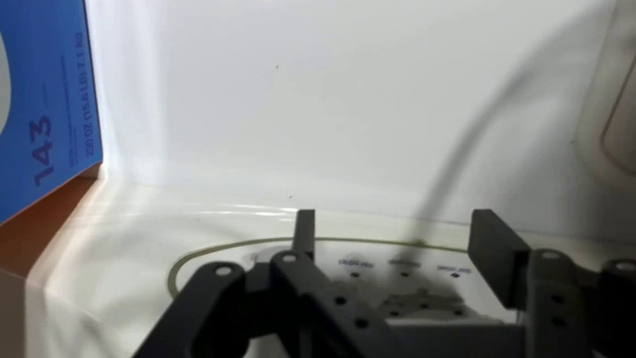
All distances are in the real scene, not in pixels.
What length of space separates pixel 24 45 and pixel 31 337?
19.1cm

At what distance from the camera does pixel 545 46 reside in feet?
0.891

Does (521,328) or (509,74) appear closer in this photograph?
(521,328)

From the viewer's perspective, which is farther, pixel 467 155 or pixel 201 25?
pixel 467 155

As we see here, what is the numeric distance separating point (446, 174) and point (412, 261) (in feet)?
0.233

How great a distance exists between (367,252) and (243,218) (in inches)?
3.77

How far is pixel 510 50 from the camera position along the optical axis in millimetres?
273

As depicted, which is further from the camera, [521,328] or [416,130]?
[416,130]

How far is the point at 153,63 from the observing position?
28.4 cm

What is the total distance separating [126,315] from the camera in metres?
0.250

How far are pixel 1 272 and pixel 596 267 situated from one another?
41.4cm

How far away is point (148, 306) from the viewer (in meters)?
0.254

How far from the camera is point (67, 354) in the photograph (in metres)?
0.270

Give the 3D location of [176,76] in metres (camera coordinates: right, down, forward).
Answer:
(-0.099, -0.072, 0.287)

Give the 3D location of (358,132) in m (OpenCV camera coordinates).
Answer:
(0.029, -0.034, 0.298)

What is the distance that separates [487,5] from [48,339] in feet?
1.189

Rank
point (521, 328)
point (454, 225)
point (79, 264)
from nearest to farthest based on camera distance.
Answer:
point (521, 328), point (79, 264), point (454, 225)

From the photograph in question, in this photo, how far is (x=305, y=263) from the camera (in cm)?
12.2

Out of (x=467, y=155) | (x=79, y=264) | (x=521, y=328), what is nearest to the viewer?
(x=521, y=328)

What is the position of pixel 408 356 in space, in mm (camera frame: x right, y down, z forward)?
(17, 33, 76)

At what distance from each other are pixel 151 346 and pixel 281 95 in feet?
0.733

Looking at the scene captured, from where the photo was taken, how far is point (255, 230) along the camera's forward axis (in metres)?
0.299

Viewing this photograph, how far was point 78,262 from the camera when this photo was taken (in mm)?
267
